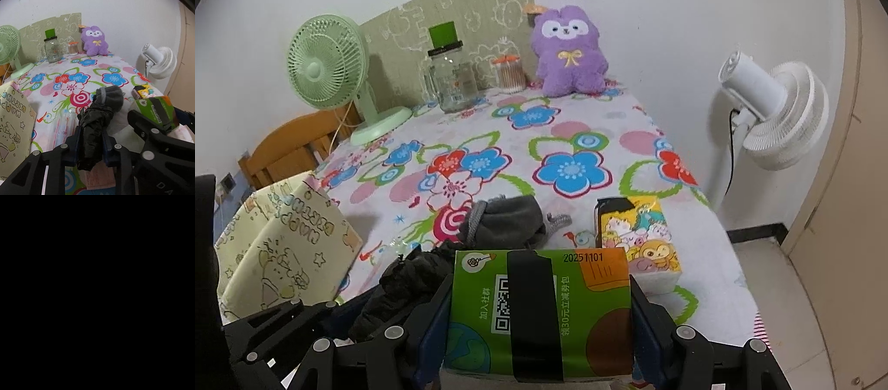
[request] For this image, determine the depth of the cotton-swab tub near (73, 48).
[reply] around 459mm
[request] dist the purple plush toy near (94, 40) to the crumpled black plastic bag near (93, 129)?
[reply] around 468mm
[request] Depth ordering question: the purple plush toy near (94, 40) in front of the crumpled black plastic bag near (93, 129) relative to the camera? True or false?
[reply] false
[request] Distance of the floral tablecloth near (74, 78) from the lens?
[reply] around 283mm
[request] What's the z-distance of the point at (26, 125) from the camera?
[reply] around 121mm
[request] Using depth, how far is the floral tablecloth near (74, 78) from the cotton-swab tub near (73, 48)?
[reply] around 288mm
[request] From where this photo was taken, how far away is the point at (126, 114)?
[reply] around 178mm
[request] distance the point at (40, 148) and the point at (26, 125)
[reply] around 49mm
